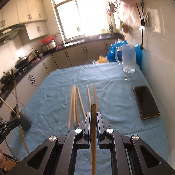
**Question:** Which one is closer up, the spot at pixel (x=143, y=82) or the spot at pixel (x=50, y=122)? Reply in plain English.
**Answer:** Closer: the spot at pixel (x=50, y=122)

**Question:** Which one is closer up, the loose chopsticks seen at (x=81, y=102) or the spot at pixel (x=112, y=46)? Reply in plain English.
**Answer:** Closer: the loose chopsticks seen at (x=81, y=102)

**Question:** Which one is closer up, the spot at pixel (x=147, y=78) or the spot at pixel (x=53, y=63)? Reply in plain English.
**Answer:** Closer: the spot at pixel (x=147, y=78)

**Question:** Which one is closer up, the spot at pixel (x=84, y=148) or the spot at pixel (x=67, y=69)? Reply in plain English.
**Answer:** Closer: the spot at pixel (x=84, y=148)

